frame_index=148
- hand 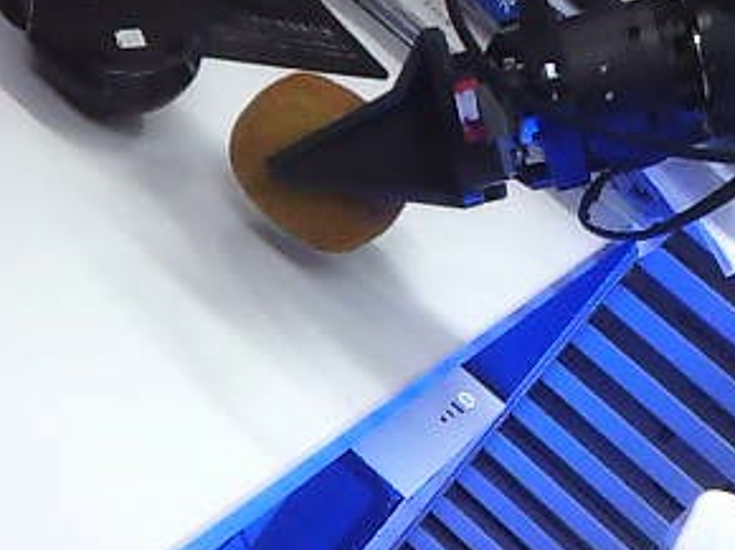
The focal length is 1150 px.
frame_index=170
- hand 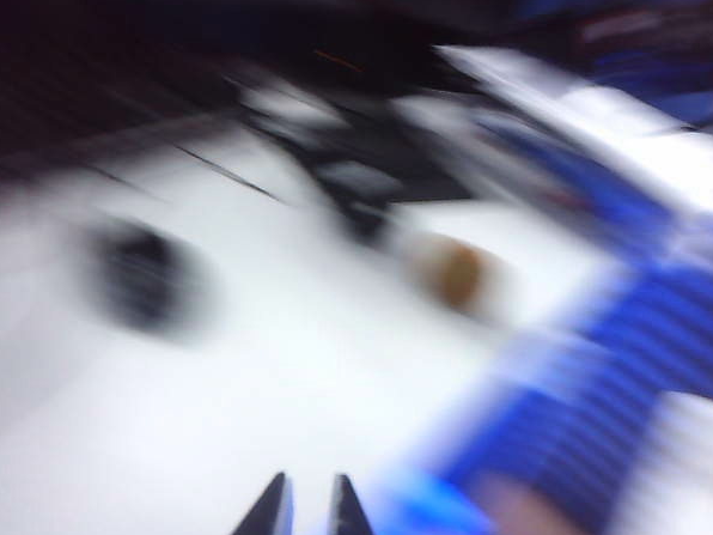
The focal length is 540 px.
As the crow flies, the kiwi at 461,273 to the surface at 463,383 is 9.5cm.
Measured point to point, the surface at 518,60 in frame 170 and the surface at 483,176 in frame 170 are 20.2cm apart.
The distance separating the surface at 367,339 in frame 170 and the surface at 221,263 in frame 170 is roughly 13.4cm.
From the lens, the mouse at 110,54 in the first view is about 44.5cm away.
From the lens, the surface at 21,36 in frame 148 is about 49.1cm away.
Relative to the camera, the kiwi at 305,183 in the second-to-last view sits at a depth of 41.7cm.
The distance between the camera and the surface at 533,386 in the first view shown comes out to 109.6cm.
